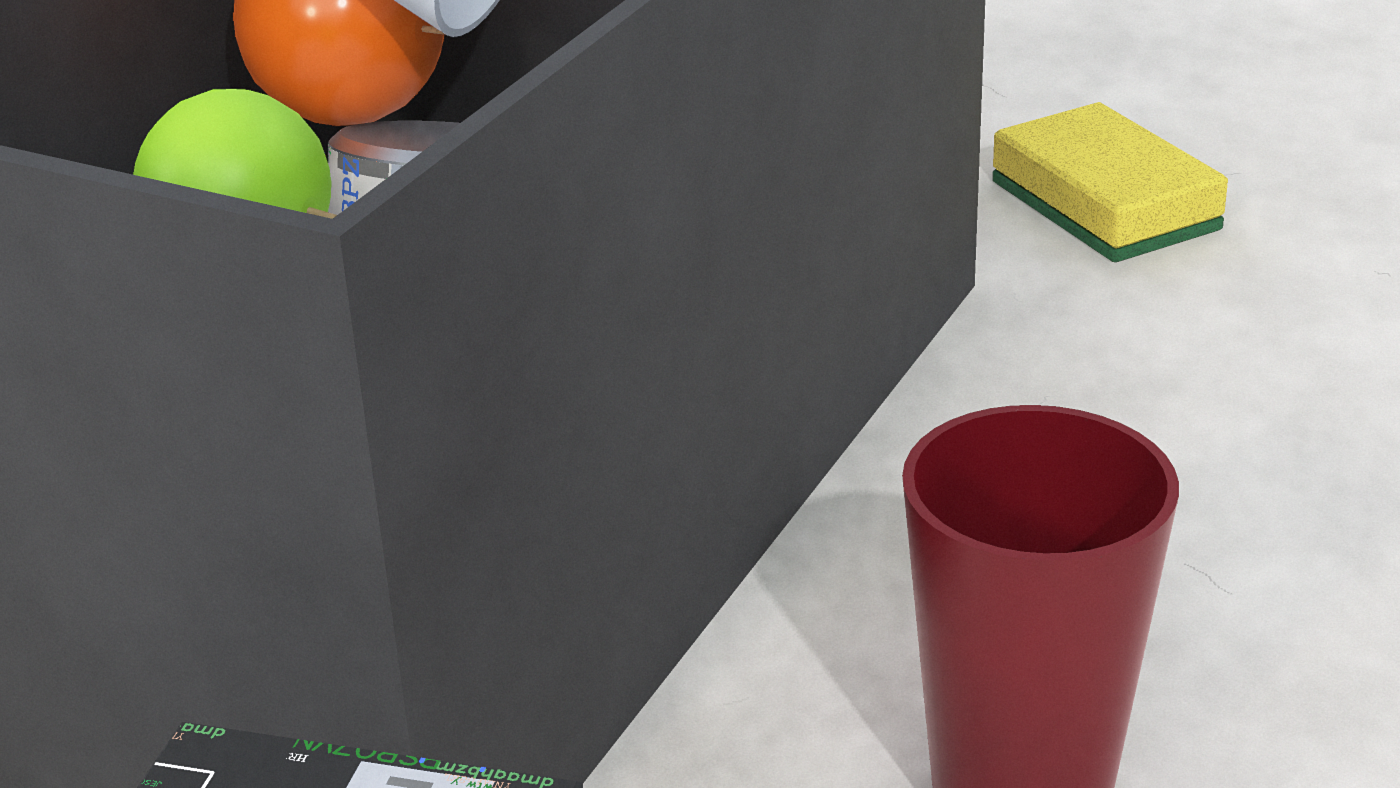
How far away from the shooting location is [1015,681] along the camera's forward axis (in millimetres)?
566

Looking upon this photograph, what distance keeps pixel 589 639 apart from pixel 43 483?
0.16 meters

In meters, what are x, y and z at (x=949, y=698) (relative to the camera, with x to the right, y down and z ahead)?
(0.067, 0.081, 0.585)

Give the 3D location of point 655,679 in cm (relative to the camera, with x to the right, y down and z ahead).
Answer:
(-1.4, 8.8, 67.4)

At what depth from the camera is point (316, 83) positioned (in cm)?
82.6

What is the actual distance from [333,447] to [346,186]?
34.2 centimetres

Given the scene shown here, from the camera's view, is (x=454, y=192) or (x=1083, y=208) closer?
(x=454, y=192)

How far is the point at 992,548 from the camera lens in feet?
1.79

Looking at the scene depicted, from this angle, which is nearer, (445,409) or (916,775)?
(445,409)

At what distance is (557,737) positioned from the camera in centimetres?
62.0

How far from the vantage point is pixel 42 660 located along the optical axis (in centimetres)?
59.9

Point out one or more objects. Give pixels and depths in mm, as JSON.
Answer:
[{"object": "sponge", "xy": [1109, 181], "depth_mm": 902}]

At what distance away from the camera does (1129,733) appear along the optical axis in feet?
2.14

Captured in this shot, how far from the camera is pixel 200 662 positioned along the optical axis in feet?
1.86

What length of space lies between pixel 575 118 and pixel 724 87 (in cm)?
8.7

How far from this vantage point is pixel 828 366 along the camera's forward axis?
752 millimetres

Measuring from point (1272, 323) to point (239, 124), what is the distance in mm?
414

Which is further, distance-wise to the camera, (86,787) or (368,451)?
(86,787)
